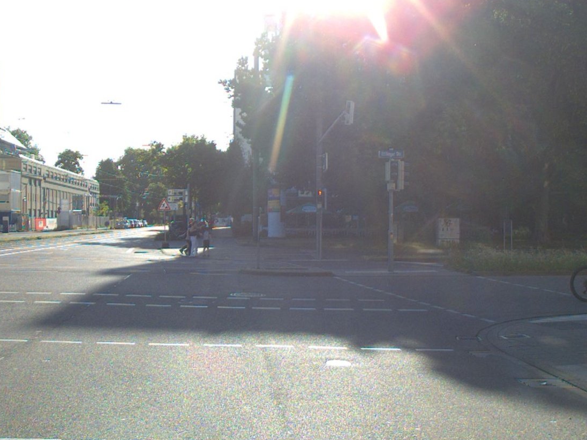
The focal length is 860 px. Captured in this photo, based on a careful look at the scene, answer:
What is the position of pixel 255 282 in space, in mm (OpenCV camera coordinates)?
(-968, 1513, 21850)

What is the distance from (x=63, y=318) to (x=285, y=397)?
6747 mm

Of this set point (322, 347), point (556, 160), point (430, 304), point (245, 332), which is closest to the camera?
point (322, 347)

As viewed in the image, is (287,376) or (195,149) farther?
(195,149)

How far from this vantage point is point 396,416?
23.8 ft

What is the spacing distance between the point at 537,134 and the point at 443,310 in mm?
30129

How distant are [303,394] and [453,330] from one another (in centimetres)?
590

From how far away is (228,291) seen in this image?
19.2 metres

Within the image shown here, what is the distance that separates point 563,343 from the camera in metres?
11.6

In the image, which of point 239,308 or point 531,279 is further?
point 531,279

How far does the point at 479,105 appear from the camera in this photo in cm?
4279

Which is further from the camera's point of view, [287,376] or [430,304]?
[430,304]

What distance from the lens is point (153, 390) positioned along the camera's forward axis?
814 centimetres

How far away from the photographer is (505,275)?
78.9ft

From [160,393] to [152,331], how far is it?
460 cm

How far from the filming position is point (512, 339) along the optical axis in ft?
40.4

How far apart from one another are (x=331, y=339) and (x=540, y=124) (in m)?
34.8

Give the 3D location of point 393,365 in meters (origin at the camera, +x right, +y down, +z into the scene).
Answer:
(1.14, 1.60, 10.00)

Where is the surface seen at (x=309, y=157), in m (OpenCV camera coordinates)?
(0.85, -3.28, 47.21)

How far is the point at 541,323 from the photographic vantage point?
557 inches

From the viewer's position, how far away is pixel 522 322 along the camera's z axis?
1444cm

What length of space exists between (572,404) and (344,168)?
3728 centimetres

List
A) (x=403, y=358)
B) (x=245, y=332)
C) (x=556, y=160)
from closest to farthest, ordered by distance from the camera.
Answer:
(x=403, y=358), (x=245, y=332), (x=556, y=160)
